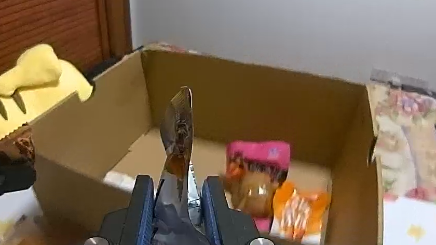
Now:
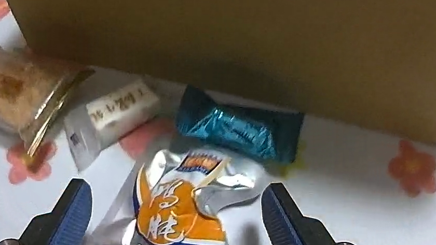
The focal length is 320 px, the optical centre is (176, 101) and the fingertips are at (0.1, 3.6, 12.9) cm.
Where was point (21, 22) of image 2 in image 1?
[43, 207]
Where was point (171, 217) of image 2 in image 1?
out of view
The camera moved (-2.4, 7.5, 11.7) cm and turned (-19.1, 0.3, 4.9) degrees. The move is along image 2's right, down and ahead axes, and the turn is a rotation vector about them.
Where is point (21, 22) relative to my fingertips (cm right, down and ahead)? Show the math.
Match in image 1: (43, 207)
Lens distortion: too large to triangulate
Depth by eye ≈ 20.9 cm
Right of the camera ≈ -11.3 cm
Down from the camera ≈ -5.8 cm
Offset = (right, down, depth) − fingertips = (-11.3, -5.8, 20.9) − (0.1, 3.6, 12.9) = (-11.4, -9.4, 8.0) cm
Between the fingers? no
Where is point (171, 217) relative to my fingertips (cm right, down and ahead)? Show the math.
Match in image 1: out of view, so can't triangulate
Depth by eye ≈ 12.2 cm
Right of the camera ≈ -0.2 cm
Down from the camera ≈ 4.7 cm
Offset = (right, down, depth) − fingertips = (-0.2, 4.7, 12.2) − (0.1, 3.6, 12.9) = (-0.3, 1.1, -0.7) cm
Between the fingers? yes
